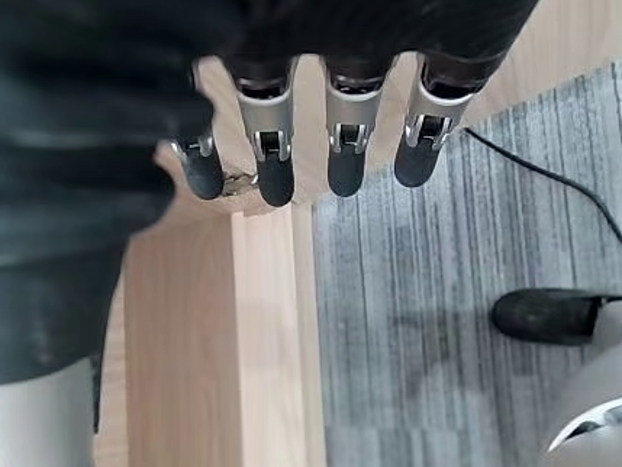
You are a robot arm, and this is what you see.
please estimate depth for the point at (424, 335)
No need to be exact. Tell me briefly. Roughly 631mm from the viewpoint.
Less than 200mm between the lens and the point at (493, 25)? Yes.
Which has the larger distance to the camera, the point at (411, 231) or the point at (435, 97)? Tell me briefly. It would be the point at (411, 231).
Give me the range from the camera to the point at (453, 357). No need to be exact. Tell me briefly. Close to 611mm.
Who is nearer to the camera, the point at (416, 380) or the point at (16, 303)? Tell me briefly. Going with the point at (16, 303).
Roughly how far is the point at (416, 380) from the point at (16, 303) in the actual scene? No need to be exact. Tell me briefly. Straight line: 640mm.
Please estimate how far the point at (424, 335) lies from the point at (411, 231). No need to be exact. Tell me briefly. Estimated: 146mm.
